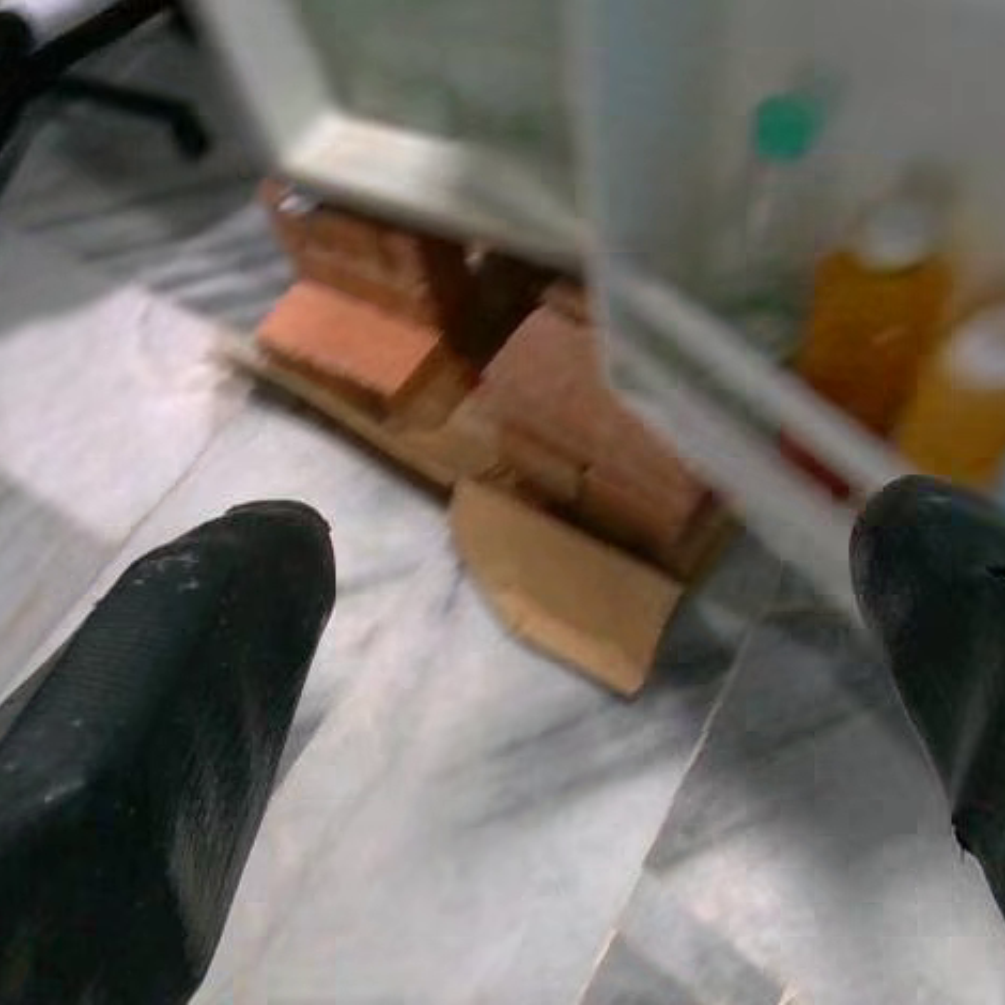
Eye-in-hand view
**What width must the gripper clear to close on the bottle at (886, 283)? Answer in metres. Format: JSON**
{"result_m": 0.060}

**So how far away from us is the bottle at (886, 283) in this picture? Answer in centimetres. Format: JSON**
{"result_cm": 37.2}

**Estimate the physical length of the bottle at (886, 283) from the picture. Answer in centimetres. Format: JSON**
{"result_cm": 11.4}

